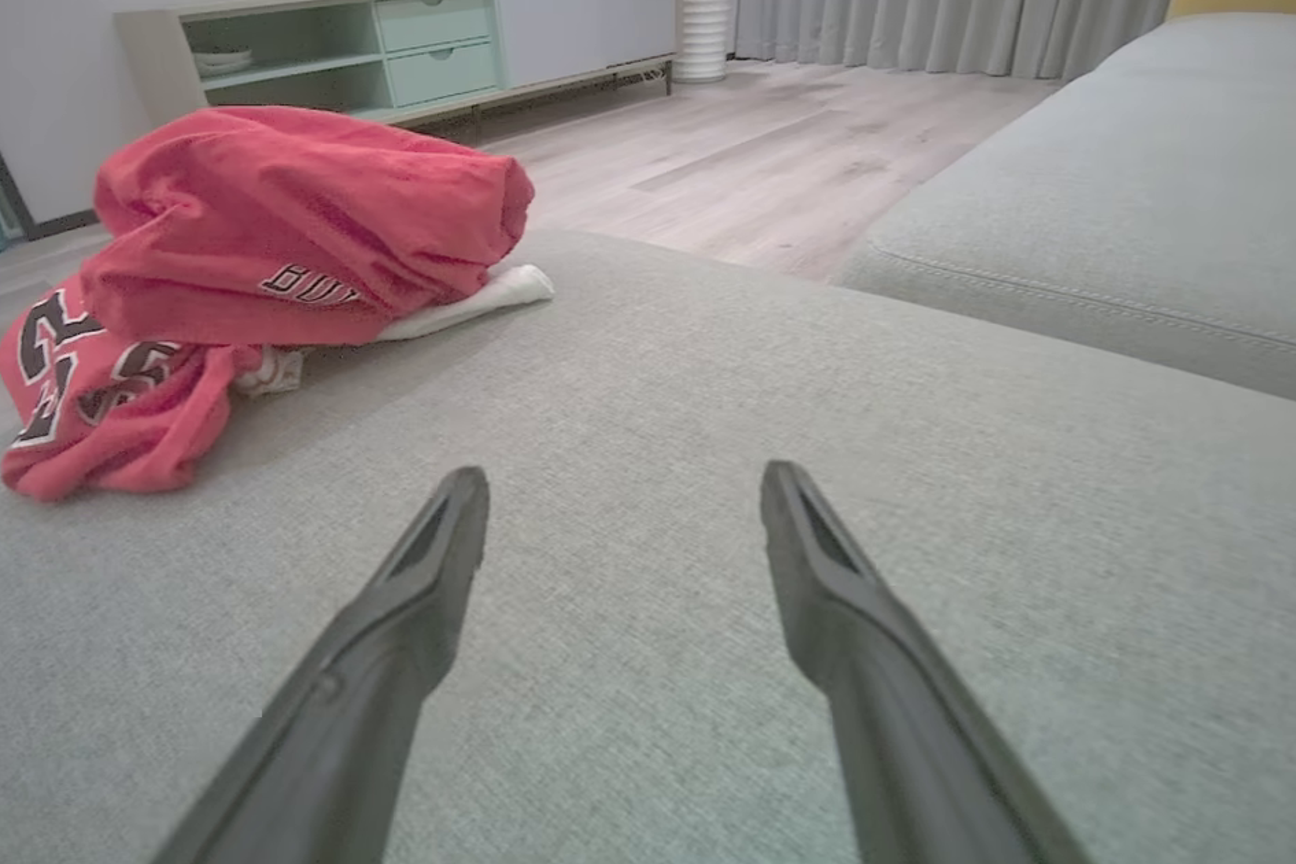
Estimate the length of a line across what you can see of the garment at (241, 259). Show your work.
Physical size ≈ 23.9 cm
Edges: (16, 408), (426, 137)
Apparent size = √((426 - 16)² + (408 - 137)²) = 491 px
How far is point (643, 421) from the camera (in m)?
0.272
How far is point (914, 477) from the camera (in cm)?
23.2
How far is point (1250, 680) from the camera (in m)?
0.160
